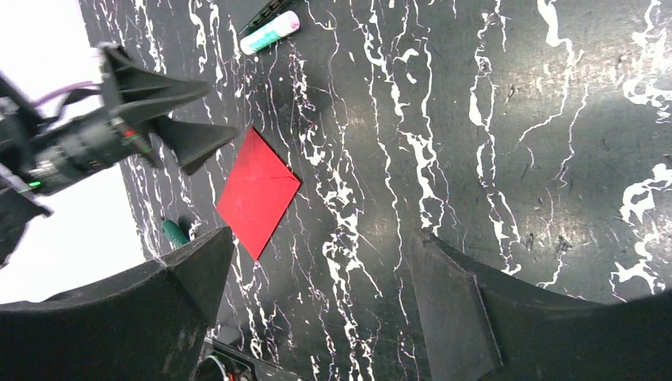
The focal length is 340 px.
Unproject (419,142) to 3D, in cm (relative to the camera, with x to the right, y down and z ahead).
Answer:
(7.6, -4.7, 31.5)

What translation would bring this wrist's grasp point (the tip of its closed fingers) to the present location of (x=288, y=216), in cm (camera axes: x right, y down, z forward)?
(-5.4, 1.1, 29.6)

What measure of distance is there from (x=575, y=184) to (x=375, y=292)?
0.731 ft

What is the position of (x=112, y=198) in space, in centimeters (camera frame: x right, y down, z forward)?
(-51.1, 1.1, 77.6)

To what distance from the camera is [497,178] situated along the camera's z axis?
28.1 centimetres

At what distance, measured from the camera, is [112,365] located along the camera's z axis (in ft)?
0.221

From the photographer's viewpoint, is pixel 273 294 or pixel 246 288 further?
pixel 246 288

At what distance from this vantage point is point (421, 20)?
0.953 ft

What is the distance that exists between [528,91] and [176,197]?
57.4 centimetres

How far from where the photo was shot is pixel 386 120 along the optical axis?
1.087 ft

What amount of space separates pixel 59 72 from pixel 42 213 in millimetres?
552

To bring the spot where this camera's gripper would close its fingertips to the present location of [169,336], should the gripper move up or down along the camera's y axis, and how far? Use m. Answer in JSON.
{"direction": "down", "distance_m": 0.020}

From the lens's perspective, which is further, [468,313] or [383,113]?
[383,113]

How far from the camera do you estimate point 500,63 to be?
261 millimetres

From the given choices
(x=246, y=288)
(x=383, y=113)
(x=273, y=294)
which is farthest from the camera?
(x=246, y=288)

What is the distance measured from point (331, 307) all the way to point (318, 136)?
0.213 meters

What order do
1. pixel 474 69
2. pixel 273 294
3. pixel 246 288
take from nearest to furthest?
pixel 474 69 < pixel 273 294 < pixel 246 288

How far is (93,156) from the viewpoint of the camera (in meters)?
0.341

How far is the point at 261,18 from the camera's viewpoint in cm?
38.2

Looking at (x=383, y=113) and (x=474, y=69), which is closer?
(x=474, y=69)

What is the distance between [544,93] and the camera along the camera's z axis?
0.248 metres

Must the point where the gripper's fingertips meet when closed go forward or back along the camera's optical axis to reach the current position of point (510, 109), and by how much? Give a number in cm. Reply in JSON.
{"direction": "forward", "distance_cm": 11.5}

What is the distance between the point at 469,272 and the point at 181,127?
39.6cm

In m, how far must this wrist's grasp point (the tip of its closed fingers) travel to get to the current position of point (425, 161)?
0.195

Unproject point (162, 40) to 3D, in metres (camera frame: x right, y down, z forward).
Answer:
(-0.275, -0.242, 0.540)

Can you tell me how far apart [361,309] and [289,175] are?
182 millimetres

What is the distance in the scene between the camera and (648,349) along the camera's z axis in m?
0.041
